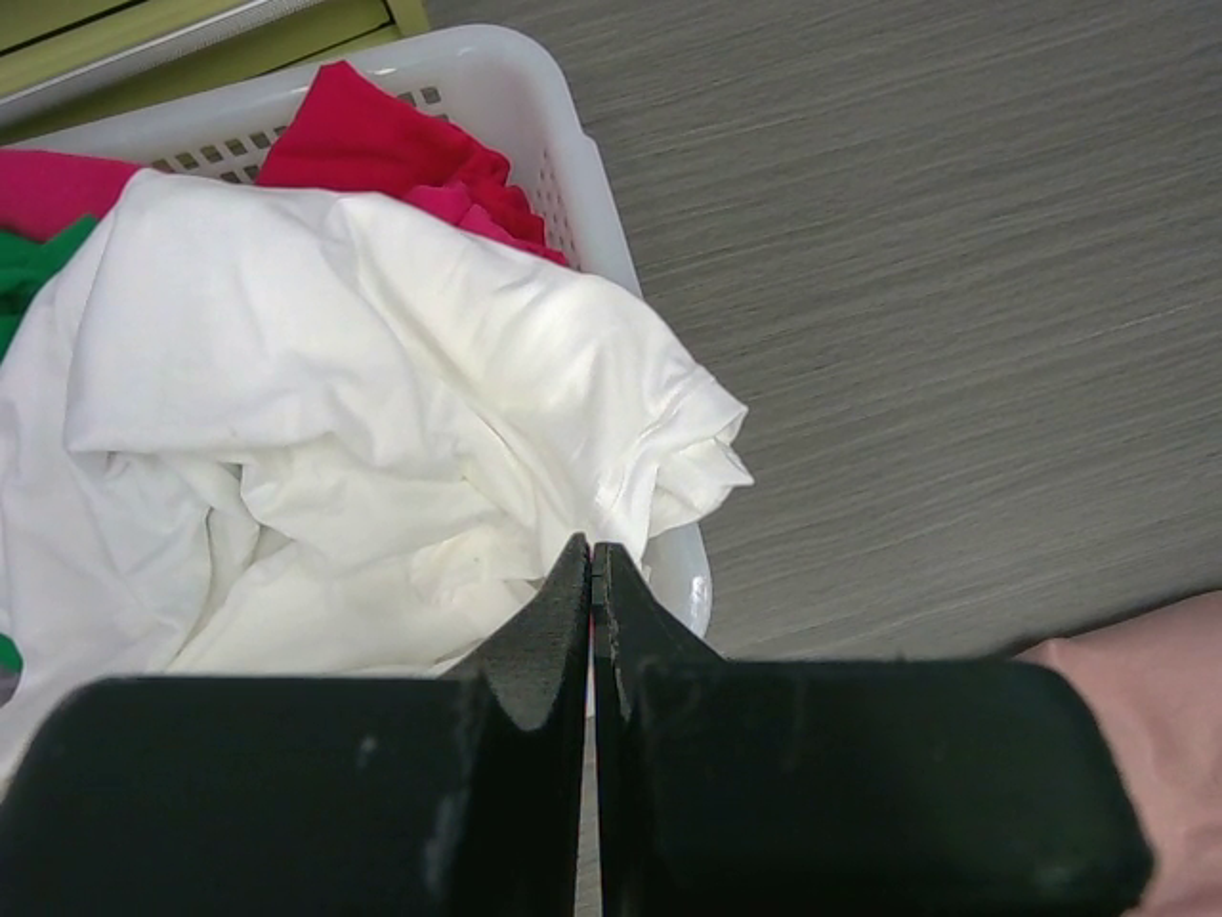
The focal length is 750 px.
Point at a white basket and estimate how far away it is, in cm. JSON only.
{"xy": [485, 77], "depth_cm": 29.8}
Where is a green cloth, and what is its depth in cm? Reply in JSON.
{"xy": [27, 262], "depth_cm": 26.7}
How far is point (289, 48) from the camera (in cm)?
38.2
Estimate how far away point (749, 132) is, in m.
0.40
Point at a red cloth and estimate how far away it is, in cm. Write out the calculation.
Position in the image: (48, 190)
Edges: (63, 228), (69, 156)
Size in the image = sqrt((69 - 63)**2 + (228 - 156)**2) = 72 px
Actual size ~ 2.7 cm
Depth = focal length * actual size / size in the image = 750 * 2.7 / 72 = 28.1 cm
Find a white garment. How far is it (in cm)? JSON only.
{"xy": [312, 425], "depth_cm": 21.4}
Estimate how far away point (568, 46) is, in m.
0.41
